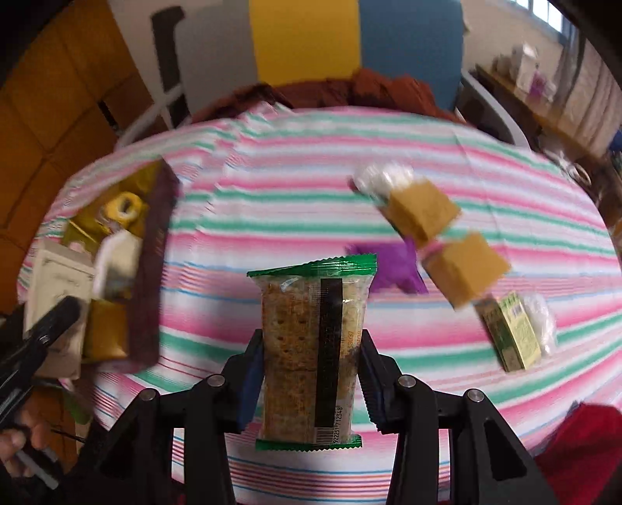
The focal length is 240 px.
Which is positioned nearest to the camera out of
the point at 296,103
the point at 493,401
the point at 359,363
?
the point at 359,363

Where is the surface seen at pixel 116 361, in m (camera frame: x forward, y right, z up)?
(0.147, -0.168, -0.078)

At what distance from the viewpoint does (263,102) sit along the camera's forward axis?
524mm

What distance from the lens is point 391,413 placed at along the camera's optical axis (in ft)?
0.207

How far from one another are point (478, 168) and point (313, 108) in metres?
0.509

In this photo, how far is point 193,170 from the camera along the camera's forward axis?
0.324m

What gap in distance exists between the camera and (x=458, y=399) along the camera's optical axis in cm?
6.5

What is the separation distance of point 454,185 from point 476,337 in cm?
19.7

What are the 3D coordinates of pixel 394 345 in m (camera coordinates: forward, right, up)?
(0.189, 0.072, -0.063)

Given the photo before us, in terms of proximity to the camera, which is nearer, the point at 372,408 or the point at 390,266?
the point at 372,408

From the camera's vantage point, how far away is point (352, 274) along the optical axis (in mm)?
99

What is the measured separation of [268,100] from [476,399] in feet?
2.359

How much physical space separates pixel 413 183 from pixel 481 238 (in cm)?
9.2

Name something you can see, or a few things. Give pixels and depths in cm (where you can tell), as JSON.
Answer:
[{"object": "small green carton", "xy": [512, 334]}, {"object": "purple wrapped packet", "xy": [392, 264], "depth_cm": 19.0}]

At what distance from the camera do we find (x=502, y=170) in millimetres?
266

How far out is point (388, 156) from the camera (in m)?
0.290

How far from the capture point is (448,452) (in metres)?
0.135

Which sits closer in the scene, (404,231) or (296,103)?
(404,231)
